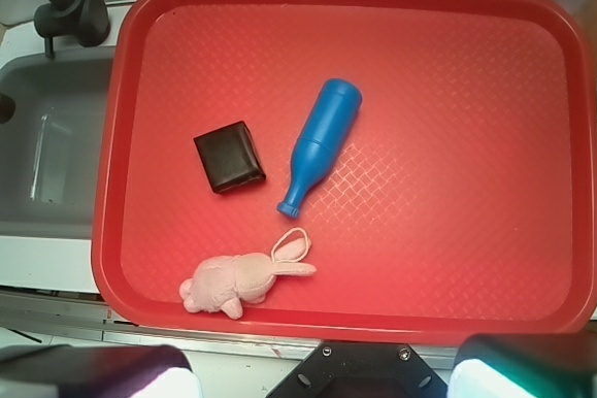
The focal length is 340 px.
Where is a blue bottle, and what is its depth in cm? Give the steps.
Location: (319, 143)
Endpoints: (285, 215), (348, 83)
Size in the image = √((348 − 285)² + (215 − 83)²) = 146 px
Physical size ≈ 12.0 cm
Distance = focal length × physical size / size in the image = 340 × 12.0 / 146 = 27.9 cm
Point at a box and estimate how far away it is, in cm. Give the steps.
Location: (231, 156)
Endpoints: (219, 129), (239, 186)
Size in the image = √((239 − 219)² + (186 − 129)²) = 60 px
Physical size ≈ 5.1 cm
Distance = focal length × physical size / size in the image = 340 × 5.1 / 60 = 28.9 cm
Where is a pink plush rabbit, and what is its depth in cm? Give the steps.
Location: (237, 280)
Endpoints: (183, 303), (302, 260)
Size in the image = √((302 − 183)² + (303 − 260)²) = 127 px
Physical size ≈ 10.0 cm
Distance = focal length × physical size / size in the image = 340 × 10.0 / 127 = 26.8 cm
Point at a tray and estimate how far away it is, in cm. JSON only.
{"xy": [576, 147], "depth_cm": 28.5}
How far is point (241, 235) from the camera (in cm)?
28.9
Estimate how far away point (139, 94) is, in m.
0.303
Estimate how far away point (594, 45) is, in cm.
27.8
